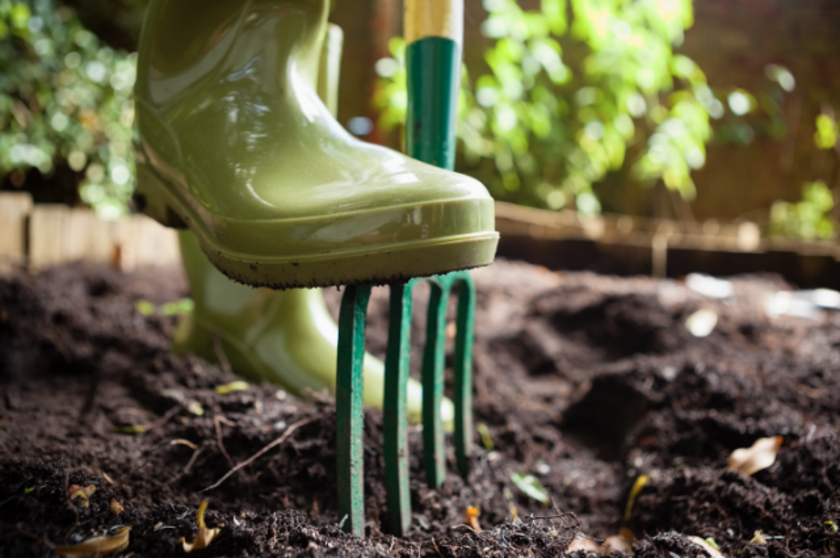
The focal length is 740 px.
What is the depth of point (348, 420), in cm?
49.3
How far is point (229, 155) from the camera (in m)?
0.514
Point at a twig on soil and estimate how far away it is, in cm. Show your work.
Location: (260, 452)
Edge pixels: (200, 493), (315, 416)
Size in pixels = sqrt((315 - 200)**2 + (493 - 416)**2) = 138 px
Physical size ~ 10.7 cm
Distance from the camera = focal length * physical size / size in pixels = 740 * 10.7 / 138 = 57.4 cm
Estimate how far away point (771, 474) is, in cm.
57.3
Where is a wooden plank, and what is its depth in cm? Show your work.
Location: (46, 235)
Edge pixels: (42, 268), (50, 204)
Size in pixels = sqrt((50 - 42)**2 + (268 - 204)**2) = 64 px
Physical size ~ 10.0 cm
Distance from the camera = focal length * physical size / size in pixels = 740 * 10.0 / 64 = 115.6 cm
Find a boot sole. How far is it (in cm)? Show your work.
Location: (322, 261)
Edge pixels: (138, 206), (487, 264)
Size in pixels = sqrt((487 - 138)**2 + (264 - 206)**2) = 354 px
Physical size ~ 22.2 cm
Distance from the camera = focal length * physical size / size in pixels = 740 * 22.2 / 354 = 46.4 cm
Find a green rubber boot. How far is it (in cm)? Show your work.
Location: (273, 334)
Edge pixels: (192, 294), (452, 423)
Size in pixels = sqrt((452 - 192)**2 + (423 - 294)**2) = 290 px
Physical size ~ 28.1 cm
Distance from the camera = focal length * physical size / size in pixels = 740 * 28.1 / 290 = 71.7 cm
